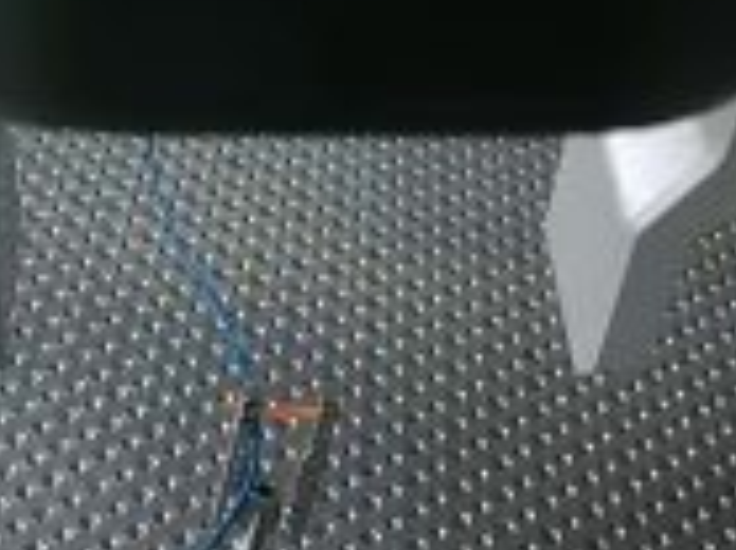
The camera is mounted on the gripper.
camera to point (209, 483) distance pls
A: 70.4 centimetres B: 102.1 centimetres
A
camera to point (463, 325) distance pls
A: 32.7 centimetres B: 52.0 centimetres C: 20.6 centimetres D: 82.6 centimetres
D
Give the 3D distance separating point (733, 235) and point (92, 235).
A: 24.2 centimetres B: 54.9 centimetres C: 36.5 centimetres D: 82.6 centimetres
C
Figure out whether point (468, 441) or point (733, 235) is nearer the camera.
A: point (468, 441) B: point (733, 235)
A
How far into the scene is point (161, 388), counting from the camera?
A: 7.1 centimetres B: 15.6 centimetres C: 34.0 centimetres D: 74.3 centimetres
D
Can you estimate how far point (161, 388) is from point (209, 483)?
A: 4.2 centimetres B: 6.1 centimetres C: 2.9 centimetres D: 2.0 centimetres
B
